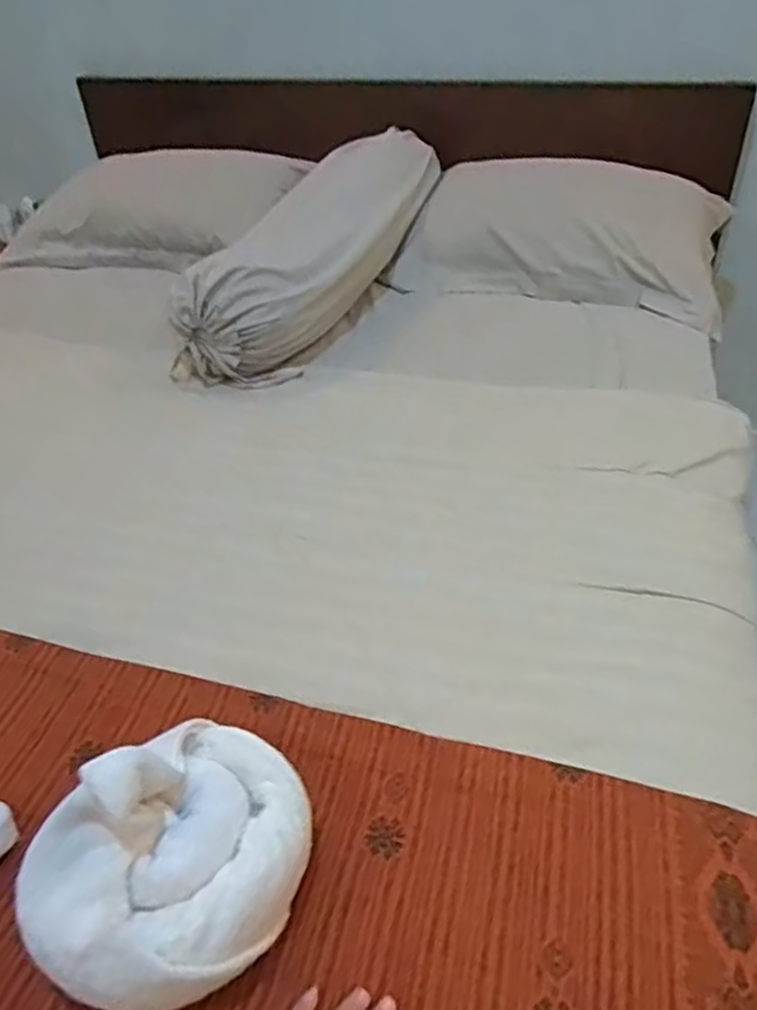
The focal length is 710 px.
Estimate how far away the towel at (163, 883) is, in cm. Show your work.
Edges: (20, 864), (308, 864)
Physical size ~ 21.1 cm
Size in pixels = 308 - 20 = 288 px
Distance = focal length * physical size / size in pixels = 710 * 21.1 / 288 = 52.0 cm
